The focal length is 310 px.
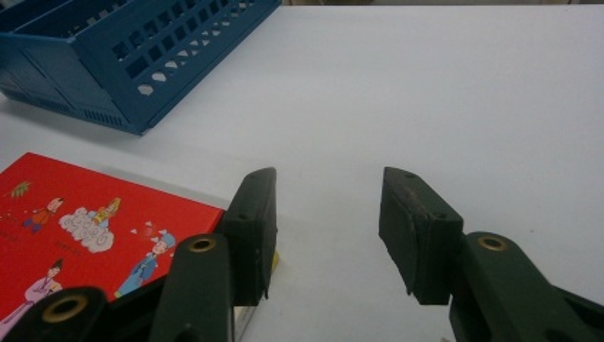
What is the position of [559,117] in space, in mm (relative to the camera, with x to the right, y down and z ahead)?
(173, -36, 206)

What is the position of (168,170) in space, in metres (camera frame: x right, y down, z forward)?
(-0.104, -0.001, 0.241)

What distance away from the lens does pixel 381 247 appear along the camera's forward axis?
0.560 feet

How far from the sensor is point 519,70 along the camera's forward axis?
0.796ft

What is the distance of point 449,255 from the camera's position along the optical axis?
72 millimetres

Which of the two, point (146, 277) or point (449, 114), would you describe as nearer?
point (146, 277)

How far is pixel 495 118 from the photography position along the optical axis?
21.5 cm

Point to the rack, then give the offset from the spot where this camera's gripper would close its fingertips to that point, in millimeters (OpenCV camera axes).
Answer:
[107,57], offset (-155, -93, 120)

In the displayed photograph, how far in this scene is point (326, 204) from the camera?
0.195 m

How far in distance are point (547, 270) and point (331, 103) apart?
17.8cm

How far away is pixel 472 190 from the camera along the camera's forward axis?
0.600 feet

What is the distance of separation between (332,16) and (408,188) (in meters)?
0.329

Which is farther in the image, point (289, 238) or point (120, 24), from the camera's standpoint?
point (120, 24)

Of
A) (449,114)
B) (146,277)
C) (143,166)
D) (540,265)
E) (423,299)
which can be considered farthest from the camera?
(143,166)

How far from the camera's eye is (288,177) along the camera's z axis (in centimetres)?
21.4

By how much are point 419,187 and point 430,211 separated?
0.044ft

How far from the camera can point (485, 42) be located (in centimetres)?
27.4

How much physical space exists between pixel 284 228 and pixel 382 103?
0.130 metres
